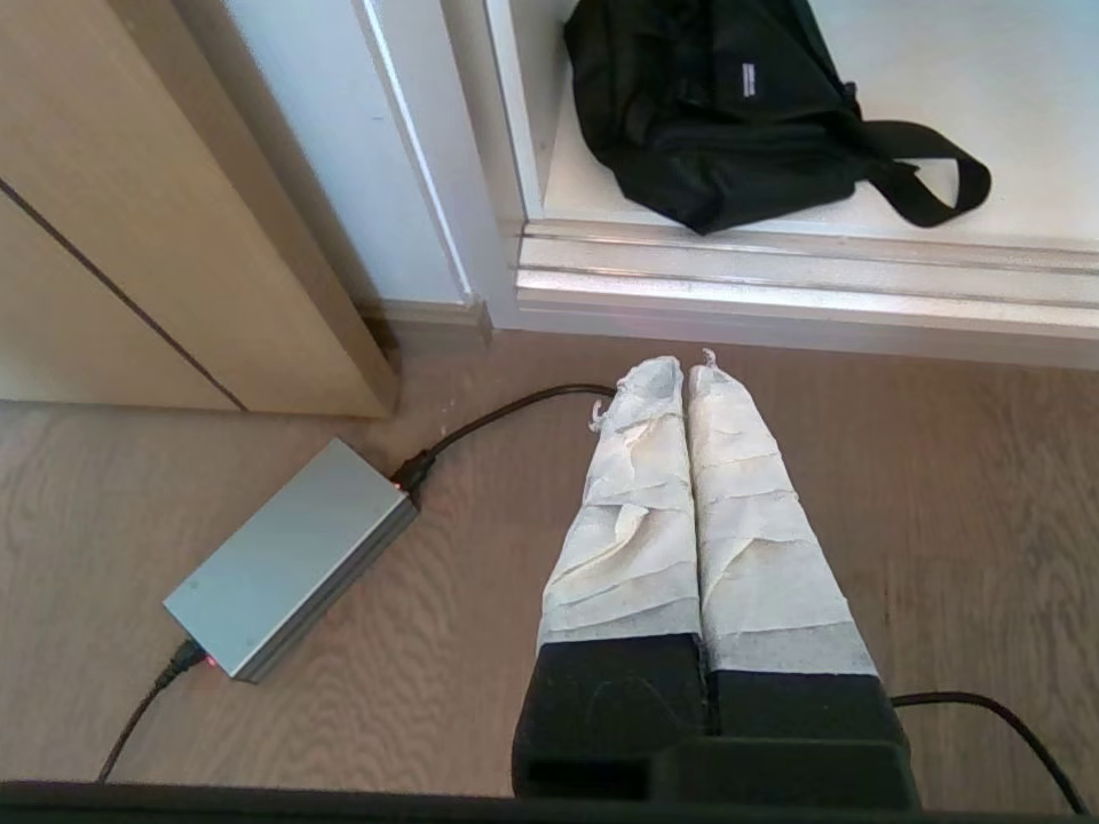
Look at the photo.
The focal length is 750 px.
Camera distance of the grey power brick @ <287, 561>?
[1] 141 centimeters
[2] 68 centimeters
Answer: 2
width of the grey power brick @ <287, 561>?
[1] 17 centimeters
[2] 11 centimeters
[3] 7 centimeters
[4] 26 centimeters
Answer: 2
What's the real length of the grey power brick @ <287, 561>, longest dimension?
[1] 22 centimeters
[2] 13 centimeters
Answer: 1
